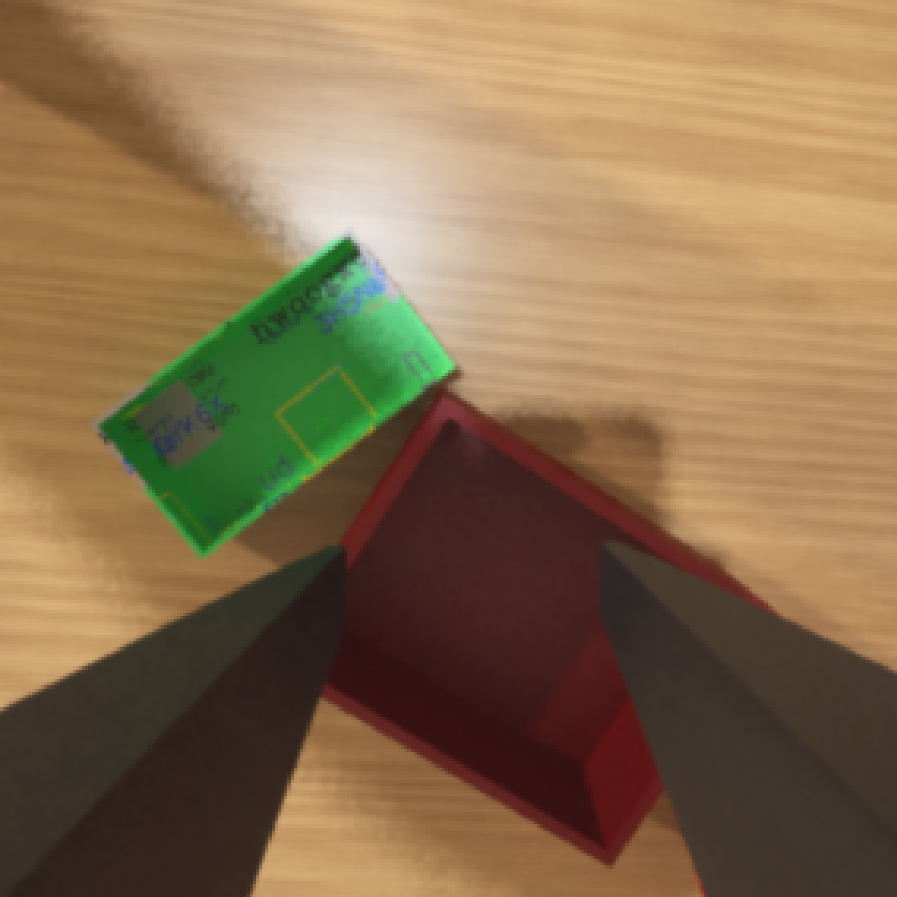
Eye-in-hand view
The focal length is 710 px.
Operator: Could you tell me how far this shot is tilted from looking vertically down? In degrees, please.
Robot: roughly 9°
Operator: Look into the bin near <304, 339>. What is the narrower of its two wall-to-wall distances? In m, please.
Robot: roughly 0.052 m
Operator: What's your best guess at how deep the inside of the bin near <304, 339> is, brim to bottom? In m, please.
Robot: roughly 0.025 m
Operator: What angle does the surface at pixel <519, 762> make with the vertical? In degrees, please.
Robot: roughly 0°
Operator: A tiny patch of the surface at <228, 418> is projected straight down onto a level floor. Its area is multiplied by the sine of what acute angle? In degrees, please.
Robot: roughly 90°
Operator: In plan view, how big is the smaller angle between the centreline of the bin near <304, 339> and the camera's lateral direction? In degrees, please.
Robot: roughly 38°
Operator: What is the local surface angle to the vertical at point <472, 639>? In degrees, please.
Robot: roughly 90°
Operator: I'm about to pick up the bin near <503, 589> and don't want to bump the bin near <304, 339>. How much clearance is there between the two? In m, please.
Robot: roughly 0.004 m
